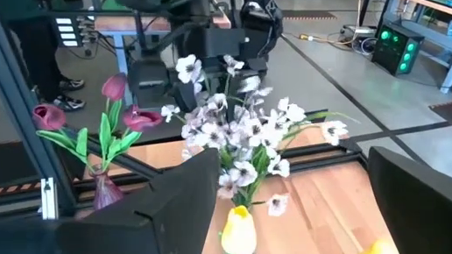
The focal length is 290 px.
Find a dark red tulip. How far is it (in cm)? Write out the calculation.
Pixel: (48, 115)
Opposite edges: (49, 104), (49, 130)
Size in the image = 130 - 104 = 26 px
Physical size ≈ 3.4 cm
Distance = focal length × physical size / size in the image = 290 × 3.4 / 26 = 37.9 cm
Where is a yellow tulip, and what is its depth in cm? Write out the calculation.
Pixel: (239, 242)
Opposite edges: (222, 232), (255, 232)
Size in the image = 255 - 222 = 33 px
Physical size ≈ 3.2 cm
Distance = focal length × physical size / size in the image = 290 × 3.2 / 33 = 28.1 cm
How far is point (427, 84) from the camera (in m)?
3.227
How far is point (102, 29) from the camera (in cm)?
158.8
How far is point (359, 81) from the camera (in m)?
3.174
